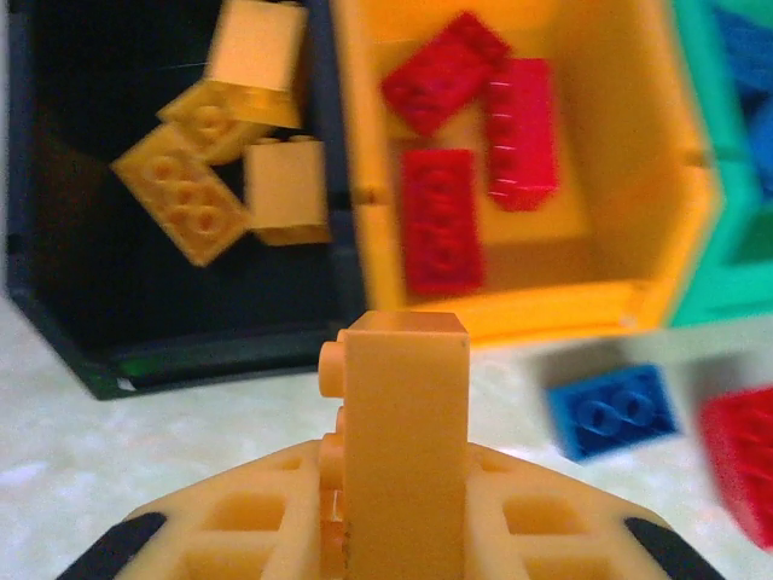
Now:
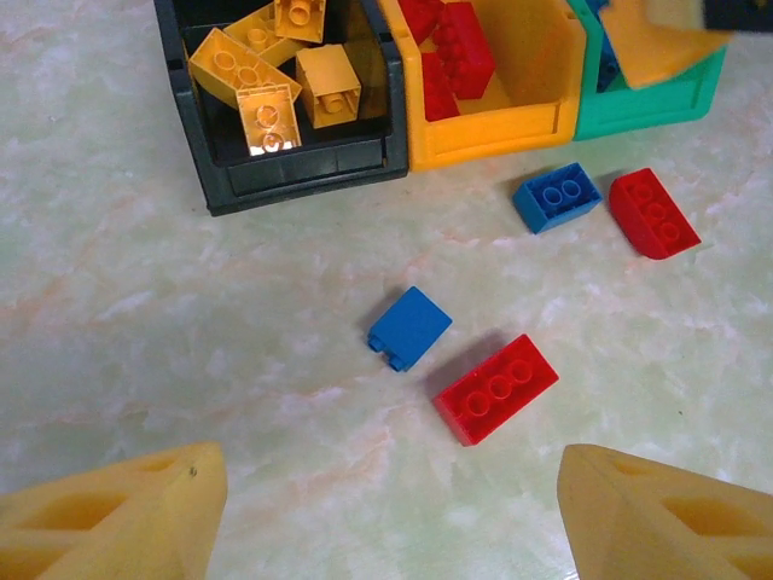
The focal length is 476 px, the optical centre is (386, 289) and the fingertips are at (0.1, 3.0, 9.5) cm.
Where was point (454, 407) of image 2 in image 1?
out of view
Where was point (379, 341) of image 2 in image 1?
out of view
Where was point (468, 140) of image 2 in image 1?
[479, 329]
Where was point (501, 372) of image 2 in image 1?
out of view
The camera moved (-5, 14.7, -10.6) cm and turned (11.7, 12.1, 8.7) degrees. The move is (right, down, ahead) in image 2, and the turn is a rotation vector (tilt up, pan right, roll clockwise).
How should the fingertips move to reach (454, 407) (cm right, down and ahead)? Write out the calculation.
Same point in image 1: out of view, so can't triangulate
Depth ≈ 25.4 cm
Right of the camera = (x − centre x) × depth ÷ focal length = (454 − 386) × 25.4 ÷ 476 = 3.6 cm
Down from the camera = (y − centre y) × depth ÷ focal length = (407 − 289) × 25.4 ÷ 476 = 6.3 cm
Offset = (right, down, depth) − fingertips = (3.6, 6.3, 25.4) − (0.1, 3.0, 9.5) = (3.5, 3.3, 15.9) cm
Between the fingers? no
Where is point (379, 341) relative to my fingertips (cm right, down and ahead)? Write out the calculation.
Same point in image 1: out of view, so can't triangulate
Depth ≈ 26.6 cm
Right of the camera = (x − centre x) × depth ÷ focal length = (379 − 386) × 26.6 ÷ 476 = -0.4 cm
Down from the camera = (y − centre y) × depth ÷ focal length = (341 − 289) × 26.6 ÷ 476 = 2.9 cm
Offset = (right, down, depth) − fingertips = (-0.4, 2.9, 26.6) − (0.1, 3.0, 9.5) = (-0.5, -0.1, 17.1) cm
Between the fingers? no
